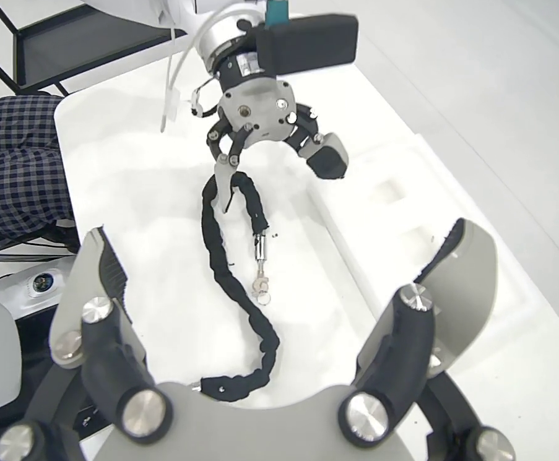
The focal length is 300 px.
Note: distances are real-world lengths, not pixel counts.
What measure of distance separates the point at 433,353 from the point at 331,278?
0.375 m

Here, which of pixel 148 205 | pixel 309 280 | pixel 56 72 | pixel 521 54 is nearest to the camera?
pixel 309 280

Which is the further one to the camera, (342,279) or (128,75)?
(128,75)

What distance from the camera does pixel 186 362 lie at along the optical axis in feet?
1.350

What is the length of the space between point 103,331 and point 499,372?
1.666ft

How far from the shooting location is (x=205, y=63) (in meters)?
0.280

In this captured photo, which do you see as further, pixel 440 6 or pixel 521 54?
pixel 440 6

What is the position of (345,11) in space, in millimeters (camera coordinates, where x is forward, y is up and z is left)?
(1537, 1215, -366)

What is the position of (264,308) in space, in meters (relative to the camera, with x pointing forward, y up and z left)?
(0.436, -0.112, 0.024)

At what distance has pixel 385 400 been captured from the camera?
64mm

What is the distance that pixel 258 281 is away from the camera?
1.454 feet

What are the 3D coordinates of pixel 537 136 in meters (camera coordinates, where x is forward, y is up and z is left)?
(1.250, 0.411, -1.137)

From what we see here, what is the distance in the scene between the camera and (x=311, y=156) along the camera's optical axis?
0.315 meters

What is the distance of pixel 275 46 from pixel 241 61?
91 mm

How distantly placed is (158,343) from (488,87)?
1.706 m

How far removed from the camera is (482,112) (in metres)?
1.298

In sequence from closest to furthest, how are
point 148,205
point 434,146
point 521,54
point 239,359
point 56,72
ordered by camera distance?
point 239,359 → point 148,205 → point 56,72 → point 434,146 → point 521,54

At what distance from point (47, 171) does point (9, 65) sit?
1510 mm

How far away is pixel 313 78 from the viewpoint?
57.1 cm

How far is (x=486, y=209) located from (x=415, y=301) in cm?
131.3

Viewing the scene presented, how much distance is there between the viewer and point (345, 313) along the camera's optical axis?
0.434 metres

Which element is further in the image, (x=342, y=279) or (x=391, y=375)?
(x=342, y=279)

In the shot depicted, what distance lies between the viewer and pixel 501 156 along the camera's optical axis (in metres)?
1.222
